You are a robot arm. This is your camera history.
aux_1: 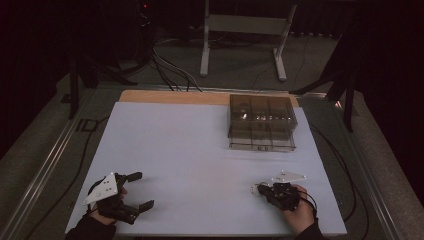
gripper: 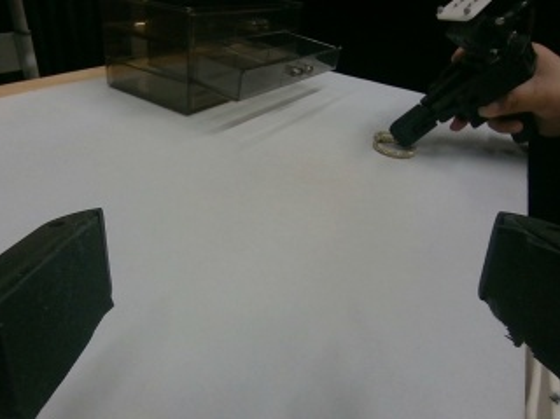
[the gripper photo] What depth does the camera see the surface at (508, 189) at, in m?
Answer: 0.360 m
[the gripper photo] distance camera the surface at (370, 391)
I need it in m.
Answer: 0.171 m
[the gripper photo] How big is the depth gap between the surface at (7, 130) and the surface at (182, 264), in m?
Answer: 0.110 m
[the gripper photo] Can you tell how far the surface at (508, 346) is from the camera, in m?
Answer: 0.205 m
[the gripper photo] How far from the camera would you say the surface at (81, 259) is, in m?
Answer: 0.079 m
